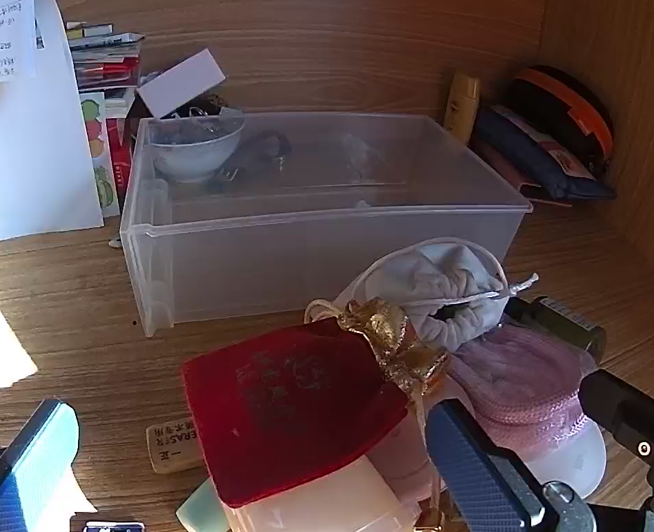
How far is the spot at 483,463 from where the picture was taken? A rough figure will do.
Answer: By my estimate, the spot at 483,463 is 81 millimetres from the camera.
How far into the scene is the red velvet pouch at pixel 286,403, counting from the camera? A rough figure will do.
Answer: Seen from the camera, the red velvet pouch at pixel 286,403 lies at a depth of 135 millimetres.
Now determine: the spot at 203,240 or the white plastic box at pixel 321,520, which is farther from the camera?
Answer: Of the spot at 203,240 and the white plastic box at pixel 321,520, the one farther from the camera is the spot at 203,240.
